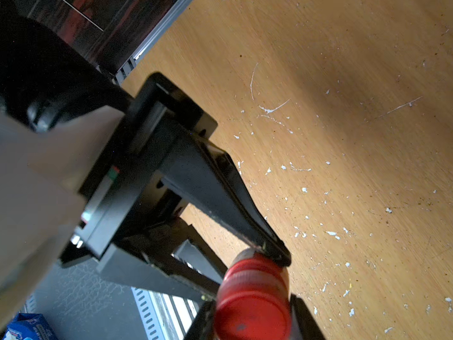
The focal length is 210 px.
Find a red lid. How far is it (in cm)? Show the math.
Location: (252, 318)
Endpoints: (215, 311), (289, 311)
Apparent size = 289 − 215 = 74 px
Real size ≈ 2.9 cm
Distance = focal length × real size / apparent size = 210 × 2.9 / 74 = 8.2 cm
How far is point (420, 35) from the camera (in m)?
0.29
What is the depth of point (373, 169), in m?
0.30
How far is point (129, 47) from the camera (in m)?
0.58
